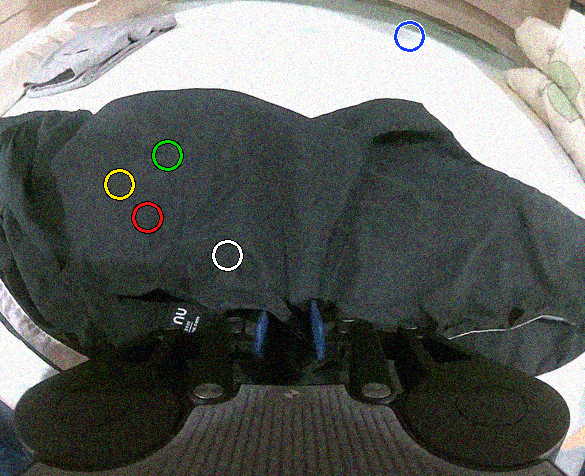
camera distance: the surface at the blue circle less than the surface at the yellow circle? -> No.
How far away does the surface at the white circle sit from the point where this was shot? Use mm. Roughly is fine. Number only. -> 152
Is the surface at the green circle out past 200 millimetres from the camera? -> No.
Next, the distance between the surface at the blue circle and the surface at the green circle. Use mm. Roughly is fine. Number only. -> 860
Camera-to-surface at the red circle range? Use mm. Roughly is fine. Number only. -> 152
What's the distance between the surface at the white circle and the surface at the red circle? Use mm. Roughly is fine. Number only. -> 55
